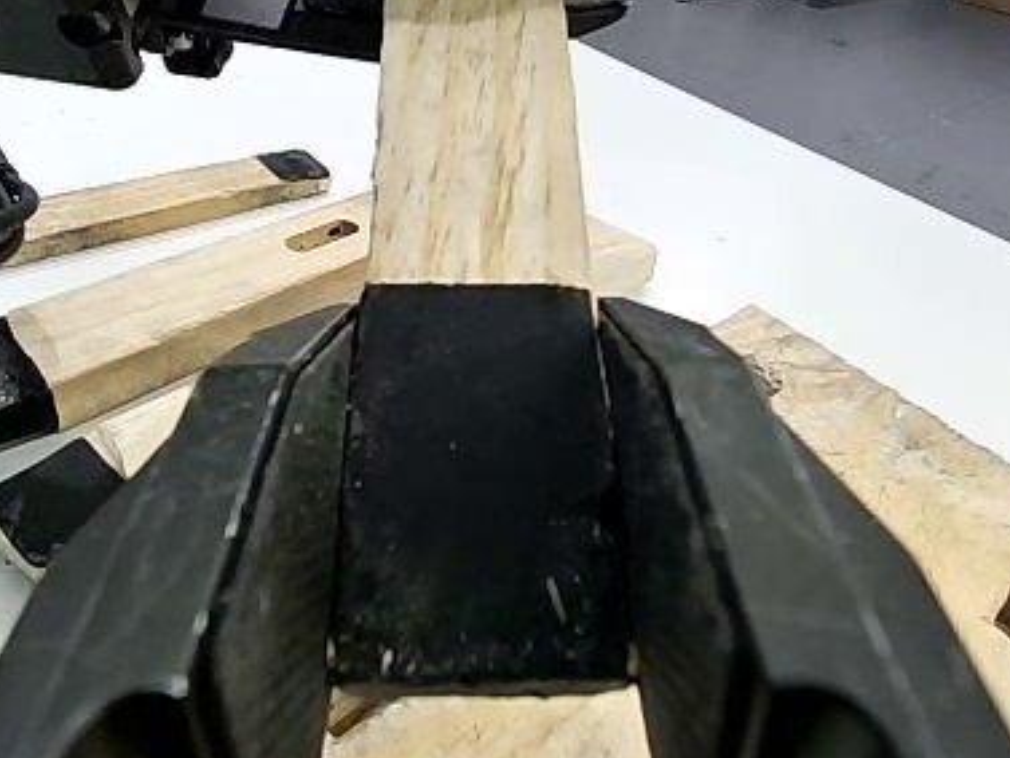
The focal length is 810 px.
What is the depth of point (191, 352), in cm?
25.0
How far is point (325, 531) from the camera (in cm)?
7.5
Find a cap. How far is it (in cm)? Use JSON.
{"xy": [467, 480], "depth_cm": 8.2}
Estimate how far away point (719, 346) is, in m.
0.077
